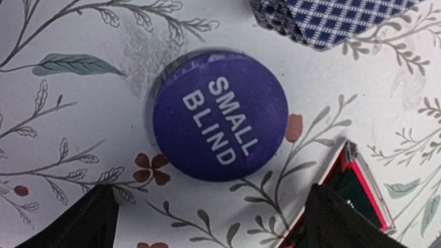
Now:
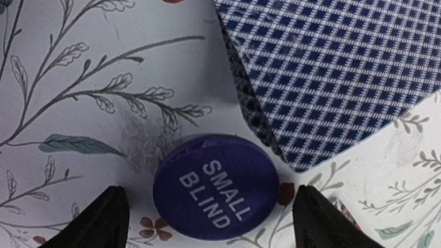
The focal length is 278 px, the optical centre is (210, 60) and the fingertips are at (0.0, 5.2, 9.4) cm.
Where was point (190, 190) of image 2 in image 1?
[193, 113]
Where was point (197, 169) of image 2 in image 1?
[202, 87]
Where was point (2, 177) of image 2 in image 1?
out of view
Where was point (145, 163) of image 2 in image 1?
[146, 83]
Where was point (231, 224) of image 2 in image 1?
[236, 160]
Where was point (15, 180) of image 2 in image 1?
[2, 115]
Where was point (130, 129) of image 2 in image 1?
[134, 44]
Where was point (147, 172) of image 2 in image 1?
[148, 95]
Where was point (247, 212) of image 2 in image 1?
[254, 145]
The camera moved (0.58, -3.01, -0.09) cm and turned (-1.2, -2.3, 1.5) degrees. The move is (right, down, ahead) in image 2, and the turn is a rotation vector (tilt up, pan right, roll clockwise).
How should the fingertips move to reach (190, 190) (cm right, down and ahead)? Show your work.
In image 1: (193, 113)
Lens distortion: too large to triangulate
Estimated depth ≈ 9.1 cm
Right of the camera ≈ -0.7 cm
Down from the camera ≈ 4.6 cm
From the fingertips = (right, down, depth) - fingertips = (-0.7, 4.6, 9.1) - (0.0, 5.2, 9.4) = (-0.7, -0.6, -0.3) cm
Would the fingertips close on that exact spot? yes
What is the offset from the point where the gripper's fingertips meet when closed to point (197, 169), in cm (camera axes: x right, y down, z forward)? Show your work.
In image 1: (202, 87)
Lens distortion: small
Corrected for the turn = (202, 87) rotated by (1.2, 2.3, -1.5) degrees = (214, 81)
Parallax in y = 81 - 169 = -88 px
Pixels from centre = 81 - 60 = 21 px
Depth = (focal length · move down - pixels from centre · move ahead) / parallax = (278 · (-3.01) - 21 · (-0.09)) / (-88) = (-836.78 - (-1.89)) / (-88) = -834.89 / (-88) = 9.5 cm
Right of the camera ≈ -0.5 cm
Down from the camera ≈ 3.9 cm
From the fingertips = (right, down, depth) - fingertips = (-0.5, 3.9, 9.5) - (0.0, 5.2, 9.4) = (-0.5, -1.3, 0.1) cm
Would the fingertips close on that exact spot? maybe
